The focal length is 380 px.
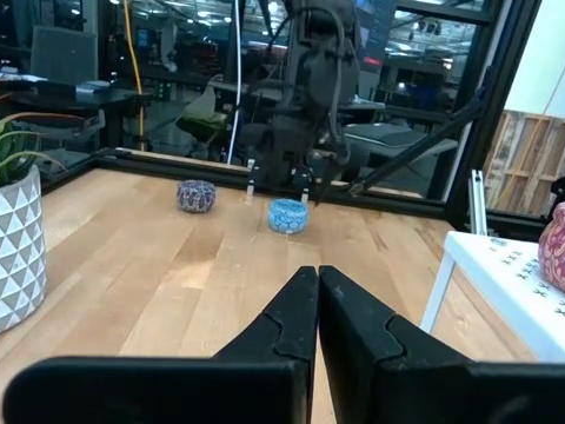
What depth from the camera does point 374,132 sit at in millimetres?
1260

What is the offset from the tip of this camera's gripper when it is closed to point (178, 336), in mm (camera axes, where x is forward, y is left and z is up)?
(240, 106, -95)

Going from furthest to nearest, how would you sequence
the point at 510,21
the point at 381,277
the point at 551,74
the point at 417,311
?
the point at 551,74
the point at 510,21
the point at 381,277
the point at 417,311

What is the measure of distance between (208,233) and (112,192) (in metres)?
0.21

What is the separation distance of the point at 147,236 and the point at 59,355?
0.23 metres

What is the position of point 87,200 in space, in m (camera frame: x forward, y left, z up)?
(0.602, 0.310, 0.018)

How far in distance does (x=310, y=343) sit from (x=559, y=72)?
3.98 meters

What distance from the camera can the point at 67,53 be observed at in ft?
9.51

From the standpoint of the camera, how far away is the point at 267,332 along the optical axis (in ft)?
0.22

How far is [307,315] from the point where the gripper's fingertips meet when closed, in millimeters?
37

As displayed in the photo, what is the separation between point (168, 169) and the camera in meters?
0.78

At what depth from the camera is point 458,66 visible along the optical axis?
11.229 feet

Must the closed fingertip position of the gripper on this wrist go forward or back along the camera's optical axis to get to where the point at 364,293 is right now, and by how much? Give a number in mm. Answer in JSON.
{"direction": "back", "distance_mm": 24}

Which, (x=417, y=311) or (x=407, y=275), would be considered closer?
(x=417, y=311)

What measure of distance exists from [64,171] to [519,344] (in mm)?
731

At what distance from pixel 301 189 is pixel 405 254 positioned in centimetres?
24.7

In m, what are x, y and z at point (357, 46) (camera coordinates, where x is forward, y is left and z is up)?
(0.493, -0.096, 0.213)

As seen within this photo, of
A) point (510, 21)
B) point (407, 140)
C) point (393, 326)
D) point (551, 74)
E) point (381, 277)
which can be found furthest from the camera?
point (551, 74)

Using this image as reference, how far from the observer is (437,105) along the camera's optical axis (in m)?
3.50

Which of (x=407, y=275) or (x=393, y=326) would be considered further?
(x=407, y=275)

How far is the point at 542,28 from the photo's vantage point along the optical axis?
3.04 m

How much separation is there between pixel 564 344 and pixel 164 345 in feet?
0.96

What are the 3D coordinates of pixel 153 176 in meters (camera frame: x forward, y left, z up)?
(0.769, 0.261, 0.072)

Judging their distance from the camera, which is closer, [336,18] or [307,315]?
[307,315]

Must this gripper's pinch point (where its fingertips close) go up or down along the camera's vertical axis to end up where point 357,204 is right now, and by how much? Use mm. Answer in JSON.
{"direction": "up", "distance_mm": 36}

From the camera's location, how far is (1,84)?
1879 mm

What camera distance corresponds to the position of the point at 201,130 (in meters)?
2.90
